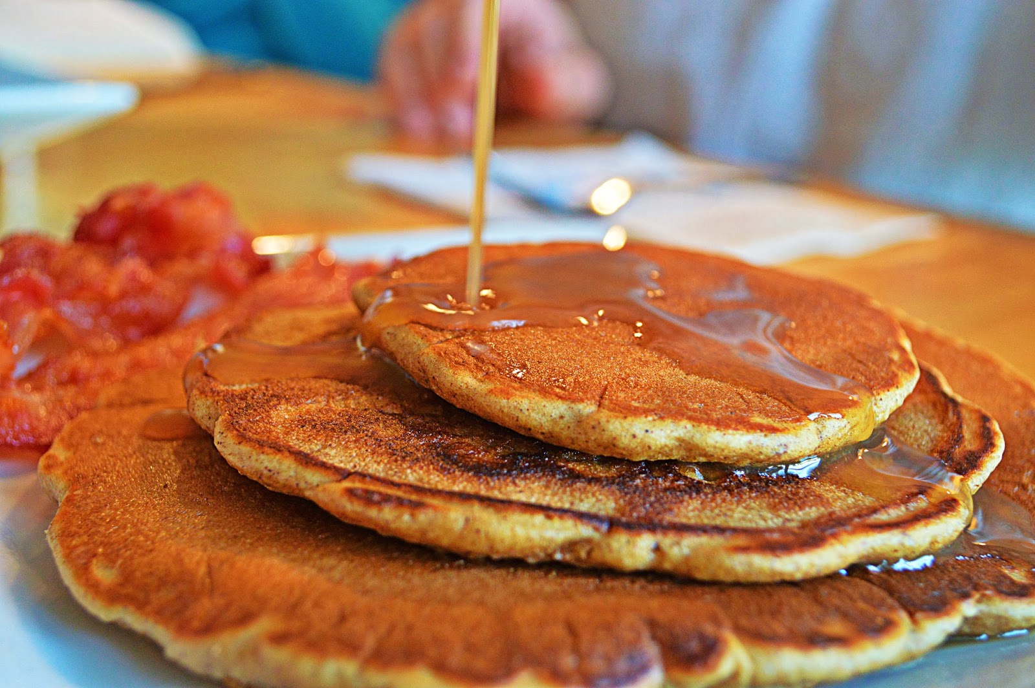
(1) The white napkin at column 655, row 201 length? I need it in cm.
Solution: Approximately 21.1 centimetres
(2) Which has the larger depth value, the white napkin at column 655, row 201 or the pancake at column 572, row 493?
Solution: The white napkin
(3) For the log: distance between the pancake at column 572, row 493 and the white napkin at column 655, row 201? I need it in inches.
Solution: Approximately 11.6 inches
